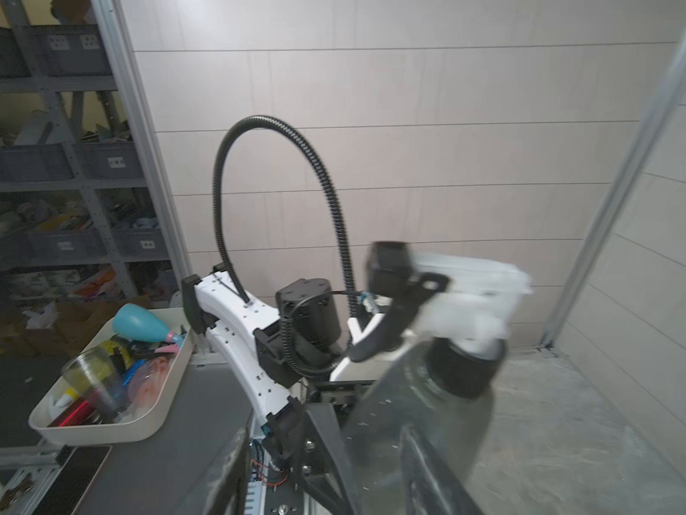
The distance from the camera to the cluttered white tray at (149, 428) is 570 mm.
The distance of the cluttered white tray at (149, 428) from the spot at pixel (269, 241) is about 455 mm.
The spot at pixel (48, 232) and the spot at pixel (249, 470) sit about 2471 mm from each other.
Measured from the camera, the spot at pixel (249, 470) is 71 mm away.
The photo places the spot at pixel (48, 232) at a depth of 1710 mm.
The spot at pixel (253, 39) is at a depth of 527 mm.
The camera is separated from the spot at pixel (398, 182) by 664 mm.
